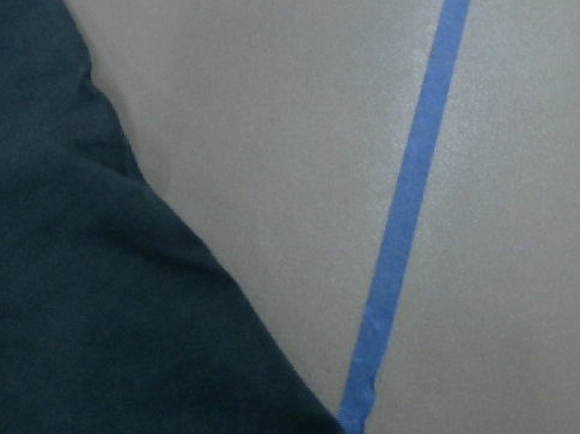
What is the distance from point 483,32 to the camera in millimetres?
209

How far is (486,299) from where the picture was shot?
0.598 feet

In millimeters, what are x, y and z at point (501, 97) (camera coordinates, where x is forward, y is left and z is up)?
(202, -78, 44)

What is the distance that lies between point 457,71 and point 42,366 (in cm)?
17.5

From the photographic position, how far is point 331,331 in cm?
18.0

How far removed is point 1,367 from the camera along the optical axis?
17.6 cm

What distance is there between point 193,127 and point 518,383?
0.138 meters

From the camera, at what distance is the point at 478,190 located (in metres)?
0.192

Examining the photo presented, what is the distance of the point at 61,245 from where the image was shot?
185mm

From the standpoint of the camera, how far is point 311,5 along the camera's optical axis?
212 millimetres

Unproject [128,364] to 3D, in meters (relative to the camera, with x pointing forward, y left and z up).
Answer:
(0.176, 0.050, -0.046)

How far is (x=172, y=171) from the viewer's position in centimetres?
19.4

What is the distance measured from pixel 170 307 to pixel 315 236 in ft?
0.173

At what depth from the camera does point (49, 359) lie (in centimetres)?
17.6

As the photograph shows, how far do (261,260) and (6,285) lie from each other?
0.083 m

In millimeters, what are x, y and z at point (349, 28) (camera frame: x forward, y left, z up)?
(209, -23, 73)

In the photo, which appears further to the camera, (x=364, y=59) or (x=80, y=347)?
(x=364, y=59)

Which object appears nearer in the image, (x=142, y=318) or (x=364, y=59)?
(x=142, y=318)

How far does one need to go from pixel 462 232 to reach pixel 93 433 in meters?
0.133

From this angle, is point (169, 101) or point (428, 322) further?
point (169, 101)

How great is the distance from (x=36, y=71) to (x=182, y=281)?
9.6 cm
